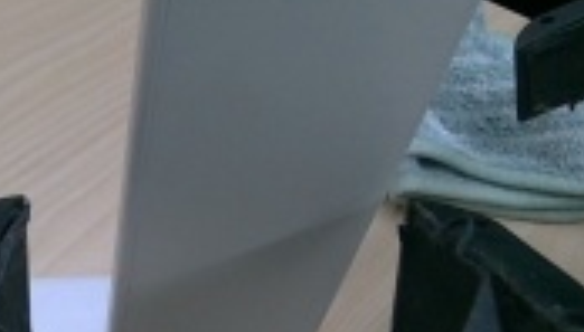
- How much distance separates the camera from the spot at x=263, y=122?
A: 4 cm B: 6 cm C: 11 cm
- C: 11 cm
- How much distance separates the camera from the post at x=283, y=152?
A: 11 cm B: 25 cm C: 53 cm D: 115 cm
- A: 11 cm
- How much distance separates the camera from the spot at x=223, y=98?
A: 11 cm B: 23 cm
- A: 11 cm
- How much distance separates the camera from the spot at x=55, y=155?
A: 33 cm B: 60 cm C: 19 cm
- A: 33 cm
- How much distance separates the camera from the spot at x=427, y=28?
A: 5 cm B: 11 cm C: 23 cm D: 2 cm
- B: 11 cm
